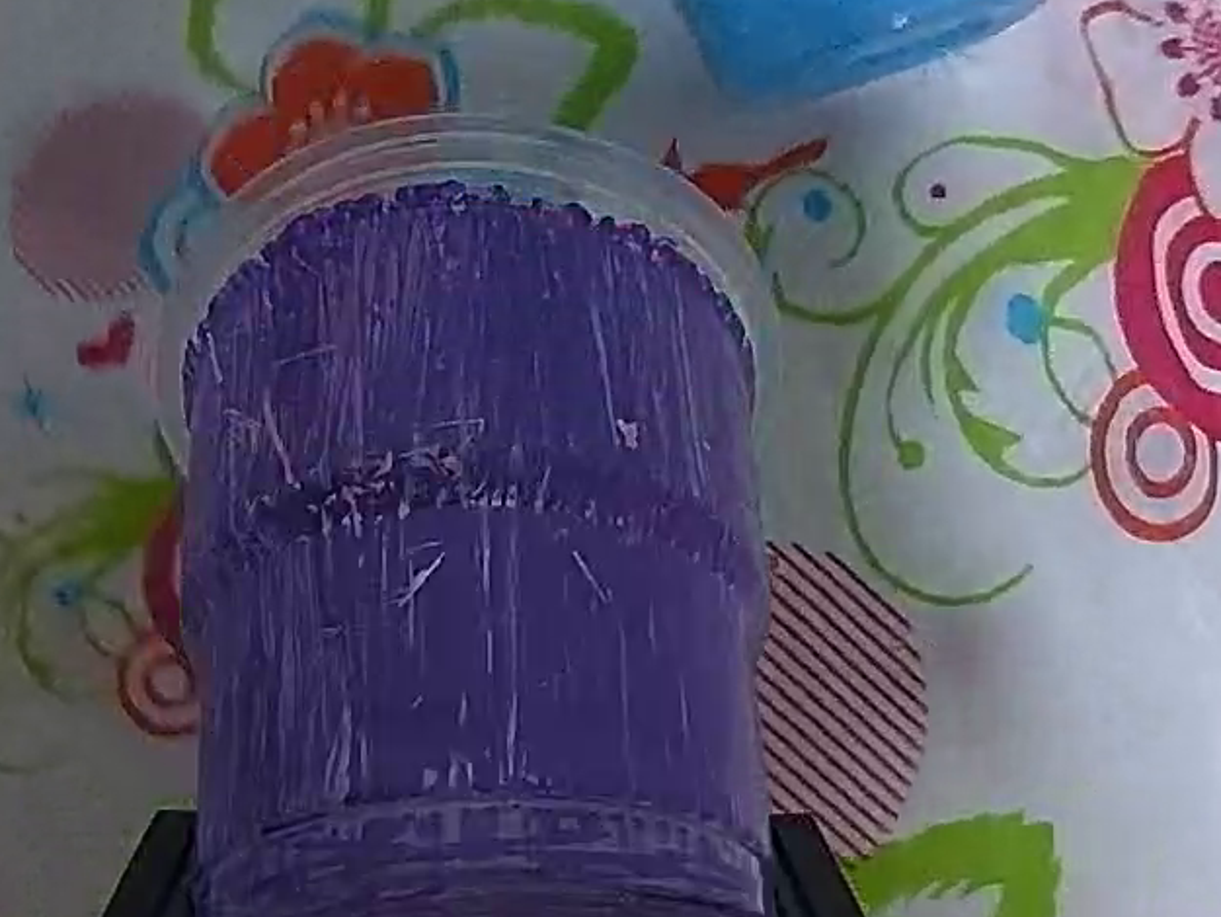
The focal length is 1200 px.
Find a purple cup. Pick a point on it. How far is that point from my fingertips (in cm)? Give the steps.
Where the fingertips would meet: pixel (493, 866), depth: about 12.9 cm
Purple cup: pixel (474, 605), depth: about 9.8 cm
Ahead = object depth - fingertip depth = 9.8 - 12.9 = -3.1 cm
Right of the fingertips: about -0.2 cm
Down from the fingertips: about -3.1 cm
Distance = sqrt(ahead^2 + right^2 + down^2) = sqrt((-3.1)^2 + (-0.2)^2 + (-3.1)^2) = 4.4 cm
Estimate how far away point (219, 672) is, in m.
0.106
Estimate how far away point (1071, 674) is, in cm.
19.3
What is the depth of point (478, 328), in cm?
11.2
